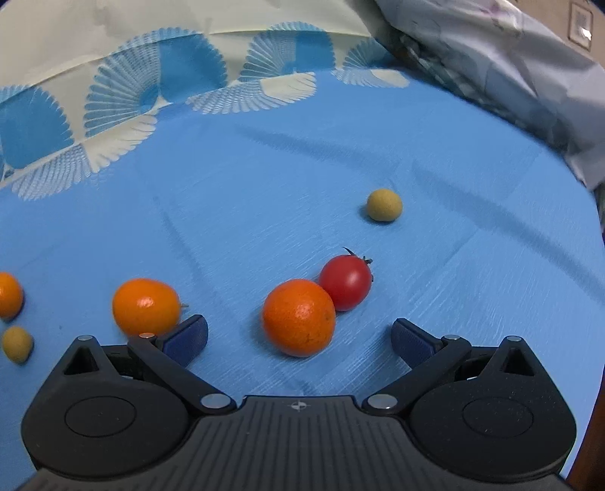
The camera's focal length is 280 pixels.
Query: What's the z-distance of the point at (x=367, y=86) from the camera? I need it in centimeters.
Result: 48.6 cm.
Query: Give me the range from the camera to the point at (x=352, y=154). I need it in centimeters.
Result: 27.6 cm.
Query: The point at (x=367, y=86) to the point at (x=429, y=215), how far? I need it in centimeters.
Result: 40.9 cm.
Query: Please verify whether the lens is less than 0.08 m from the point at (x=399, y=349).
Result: No.
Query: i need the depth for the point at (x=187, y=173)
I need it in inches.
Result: 10.0 in.
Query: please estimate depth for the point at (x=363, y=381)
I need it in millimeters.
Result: 126 mm.
